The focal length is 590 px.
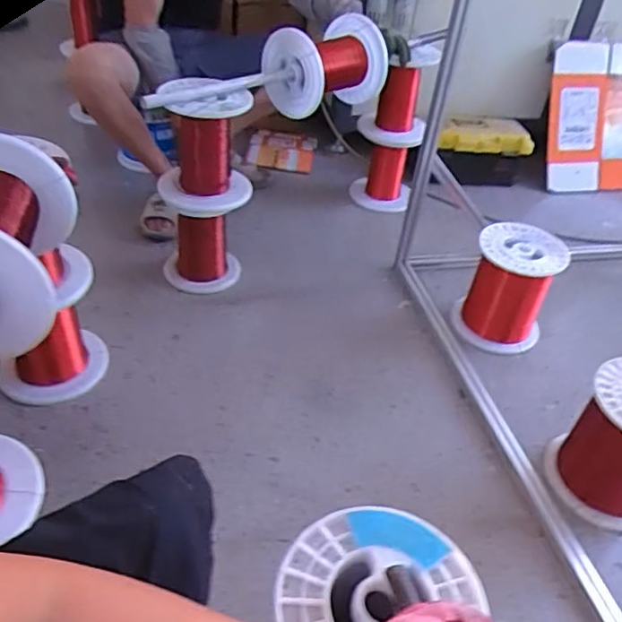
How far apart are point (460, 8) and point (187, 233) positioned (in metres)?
0.768

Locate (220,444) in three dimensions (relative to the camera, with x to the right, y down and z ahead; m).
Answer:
(-0.170, 0.248, 1.098)

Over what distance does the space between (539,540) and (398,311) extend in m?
0.631

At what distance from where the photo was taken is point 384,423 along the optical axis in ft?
3.854

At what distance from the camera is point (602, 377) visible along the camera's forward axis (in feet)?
3.327

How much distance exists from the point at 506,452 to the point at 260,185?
1.172 metres

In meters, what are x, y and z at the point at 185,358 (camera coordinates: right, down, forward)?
(-0.270, 0.104, 1.271)

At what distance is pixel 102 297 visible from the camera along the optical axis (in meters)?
1.434

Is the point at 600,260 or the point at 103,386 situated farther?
the point at 600,260

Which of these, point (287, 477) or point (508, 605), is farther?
point (287, 477)

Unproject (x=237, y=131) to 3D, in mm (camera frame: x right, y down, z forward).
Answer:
(-248, -610, 1995)

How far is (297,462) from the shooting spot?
108.8 cm

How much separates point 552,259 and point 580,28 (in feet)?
3.494

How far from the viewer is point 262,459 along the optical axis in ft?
3.572

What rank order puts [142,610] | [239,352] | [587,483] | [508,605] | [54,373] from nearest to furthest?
[142,610] → [508,605] → [587,483] → [54,373] → [239,352]

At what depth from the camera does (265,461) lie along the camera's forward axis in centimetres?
108.8

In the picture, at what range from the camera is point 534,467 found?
3.793 ft

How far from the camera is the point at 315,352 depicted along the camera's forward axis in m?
1.341

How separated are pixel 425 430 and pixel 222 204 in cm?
65.5

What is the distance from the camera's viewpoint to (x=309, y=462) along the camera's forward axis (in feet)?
3.579

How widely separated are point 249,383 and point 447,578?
2.500 feet

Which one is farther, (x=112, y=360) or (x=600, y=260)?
(x=600, y=260)

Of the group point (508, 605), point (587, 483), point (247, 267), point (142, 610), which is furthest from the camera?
point (247, 267)
